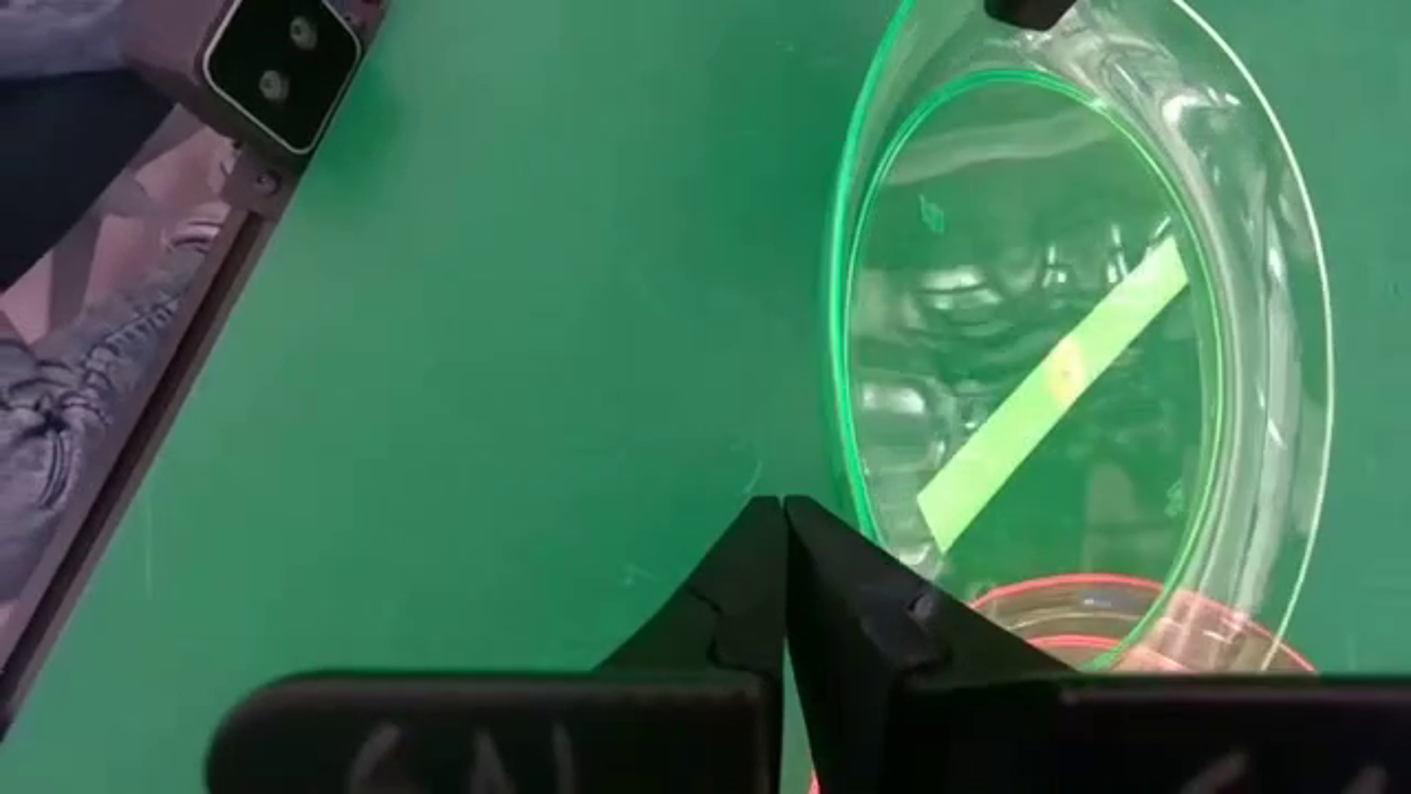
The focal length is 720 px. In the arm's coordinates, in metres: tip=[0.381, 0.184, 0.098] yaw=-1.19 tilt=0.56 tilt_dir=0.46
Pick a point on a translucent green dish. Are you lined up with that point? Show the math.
Translucent green dish: at (1081, 331)
Where the gripper would land: (767, 533)
Offset right in the image ≈ 0.088 m
Offset up in the image ≈ 0.055 m
Image right, in the arm's axes = (cos(yaw), sin(yaw)) = (cos(-1.19), sin(-1.19)) = (0.372, -0.928)
Image up, in the arm's axes = (-sin(yaw), cos(yaw)) = (0.928, 0.372)
Move = offset right * image right + offset up * image up = 0.088 * (0.372, -0.928) + 0.055 * (0.928, 0.372) = (0.084, -0.061) m
Goal = tip + move = (0.381, 0.184) + (0.084, -0.061) = (0.465, 0.123) m
Length of the move = sqrt(0.084^2 + (-0.061)^2) = 0.104 m
Lined up (within 0.02 m)? 0.104 >= 0.02, so no
